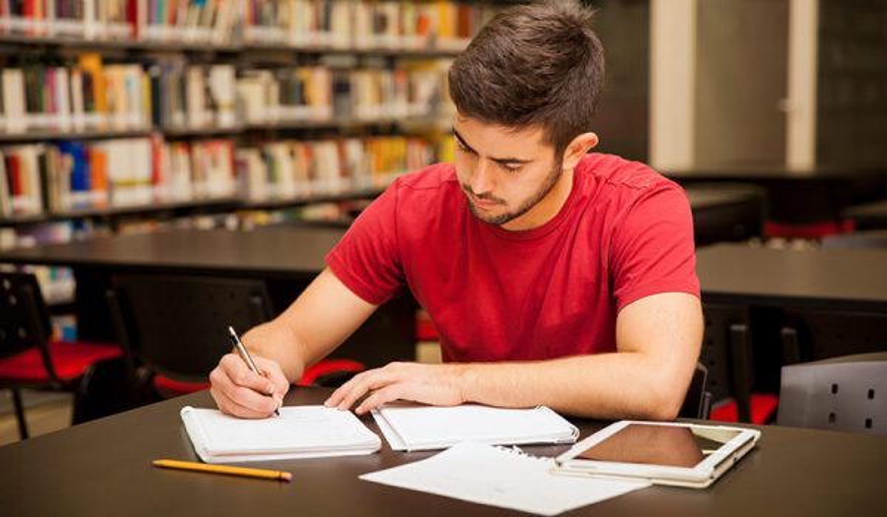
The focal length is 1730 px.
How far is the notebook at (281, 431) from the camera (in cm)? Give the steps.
Edge pixels: (186, 434), (377, 435)
Actual size across the view: about 19.4 cm
Size in the image = sqrt((377 - 186)^2 + (435 - 434)^2) = 191 px
Distance from the camera = focal length * actual size / size in the image = 1730 * 19.4 / 191 = 175.7 cm
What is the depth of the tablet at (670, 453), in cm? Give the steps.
Edge pixels: (555, 463), (760, 431)
Actual size across the view: about 19.9 cm
Size in the image = sqrt((760 - 555)^2 + (463 - 431)^2) = 207 px
Distance from the camera = focal length * actual size / size in the image = 1730 * 19.9 / 207 = 166.3 cm
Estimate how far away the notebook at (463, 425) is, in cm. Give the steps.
Edge pixels: (378, 428), (578, 428)
Actual size across the view: about 20.6 cm
Size in the image = 578 - 378 = 200 px
Distance from the camera = focal length * actual size / size in the image = 1730 * 20.6 / 200 = 178.2 cm
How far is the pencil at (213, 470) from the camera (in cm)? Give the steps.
Edge pixels: (152, 462), (292, 477)
Actual size across the view: about 13.6 cm
Size in the image = sqrt((292 - 152)^2 + (477 - 462)^2) = 141 px
Distance from the camera = focal length * actual size / size in the image = 1730 * 13.6 / 141 = 166.9 cm
